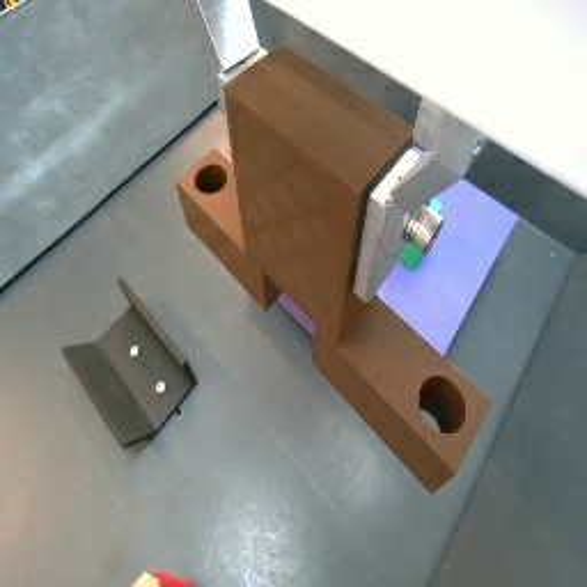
Check whether the distance from the camera to the point at (177, 99) is below 0.9 m.
yep
The point at (221, 63) vs the point at (292, 544): is the first one farther from the camera?
nope
Estimate the distance between the camera and the point at (124, 569). [m] Leave out the unit.
0.333
I want to know how far the point at (576, 409) is from the camera. [m] Leave out the unit.
0.327
The point at (30, 549) — depth (m)? Leave out the unit.
0.343
What's the length of the vector from the point at (30, 549) to the point at (177, 99) (m)? Leave out the unit.
0.477
Quick one: depth of the point at (161, 416) (m)? Leave out the unit.
0.385
